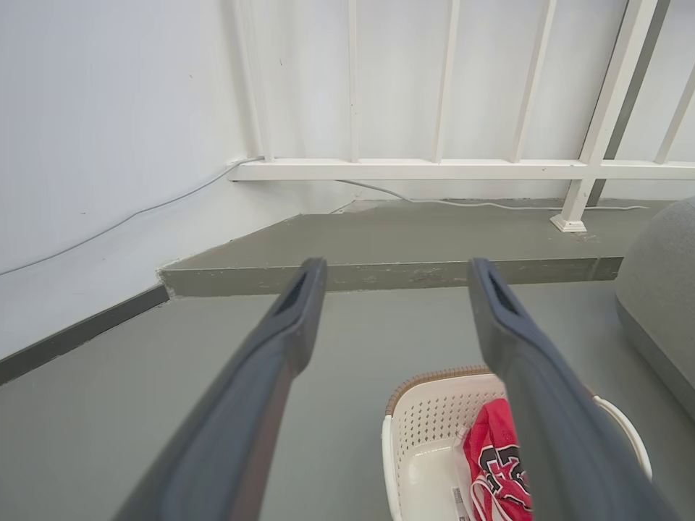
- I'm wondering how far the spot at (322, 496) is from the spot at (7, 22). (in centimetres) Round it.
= 78
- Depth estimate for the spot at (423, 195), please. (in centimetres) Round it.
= 109
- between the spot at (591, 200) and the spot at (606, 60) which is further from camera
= spot at (591, 200)
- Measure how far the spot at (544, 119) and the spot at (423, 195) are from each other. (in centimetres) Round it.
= 42
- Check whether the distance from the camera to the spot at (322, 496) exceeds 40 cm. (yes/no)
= yes
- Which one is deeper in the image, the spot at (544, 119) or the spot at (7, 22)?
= spot at (544, 119)
